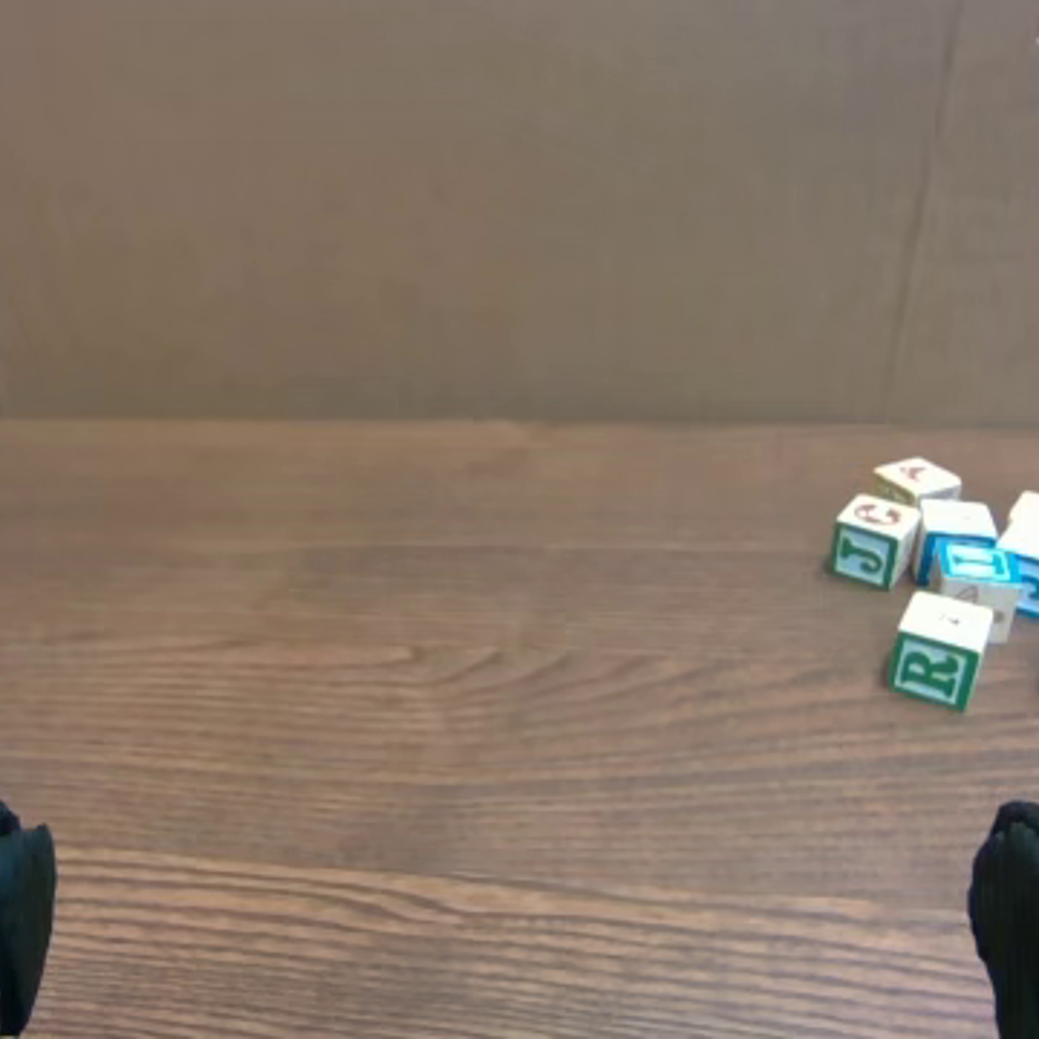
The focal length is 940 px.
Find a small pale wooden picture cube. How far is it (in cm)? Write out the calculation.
Pixel: (945, 630)
Edges: (924, 700), (953, 601)
Size in pixels = √((953 - 924)² + (700 - 601)²) = 103 px
Real size ≈ 4.0 cm
Depth = focal length · real size / size in pixels = 940 · 4.0 / 103 = 36.5 cm
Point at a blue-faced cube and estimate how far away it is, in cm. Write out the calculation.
Pixel: (976, 572)
Edges: (940, 577), (1016, 603)
Size in pixels = √((1016 - 940)² + (603 - 577)²) = 80 px
Real size ≈ 3.2 cm
Depth = focal length · real size / size in pixels = 940 · 3.2 / 80 = 37.6 cm
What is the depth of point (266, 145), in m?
0.57
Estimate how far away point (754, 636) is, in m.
0.41
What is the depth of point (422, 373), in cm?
62.6
